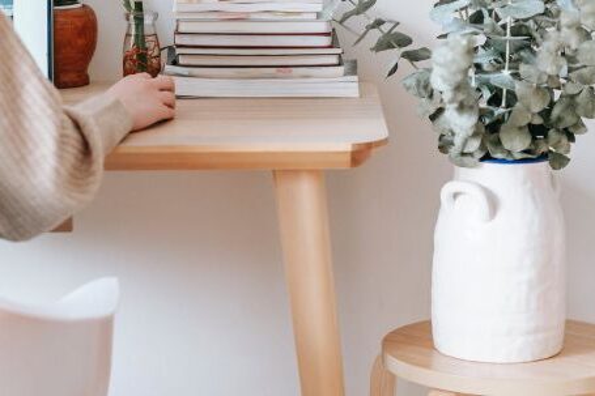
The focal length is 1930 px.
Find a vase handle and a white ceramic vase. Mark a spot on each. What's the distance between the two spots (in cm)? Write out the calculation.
Vase handle: at (471, 191), depth: about 271.9 cm
White ceramic vase: at (500, 265), depth: about 272.8 cm
Difference in the image plane: about 11.3 cm
Depth difference = 272.8 - 271.9 = 0.9 cm
Distance = sqrt(difference in the image plane^2 + depth difference^2) = sqrt(11.3^2 + 0.9^2) = 11.3 cm
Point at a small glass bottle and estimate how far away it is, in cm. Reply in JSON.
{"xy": [141, 45], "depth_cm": 306.0}
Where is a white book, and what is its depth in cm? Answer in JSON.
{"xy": [267, 88], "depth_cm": 300.2}
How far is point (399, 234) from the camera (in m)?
3.289
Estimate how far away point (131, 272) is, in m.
3.319
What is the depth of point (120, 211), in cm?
329.1
